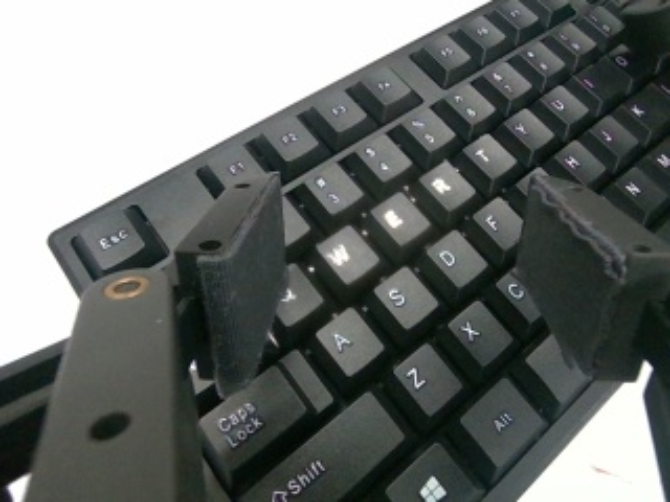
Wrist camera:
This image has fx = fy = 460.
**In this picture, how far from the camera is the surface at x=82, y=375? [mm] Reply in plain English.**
Seen from the camera, the surface at x=82, y=375 lies at a depth of 59 millimeters.

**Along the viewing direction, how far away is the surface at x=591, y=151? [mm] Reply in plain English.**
The camera is separated from the surface at x=591, y=151 by 144 millimeters.

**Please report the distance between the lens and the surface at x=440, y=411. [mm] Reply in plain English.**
The surface at x=440, y=411 lies at roughly 108 millimeters from the camera.

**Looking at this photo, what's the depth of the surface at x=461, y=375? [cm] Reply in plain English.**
The surface at x=461, y=375 lies at roughly 11.4 centimeters from the camera.

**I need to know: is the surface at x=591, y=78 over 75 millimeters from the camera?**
Yes.

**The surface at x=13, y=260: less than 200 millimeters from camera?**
Yes.

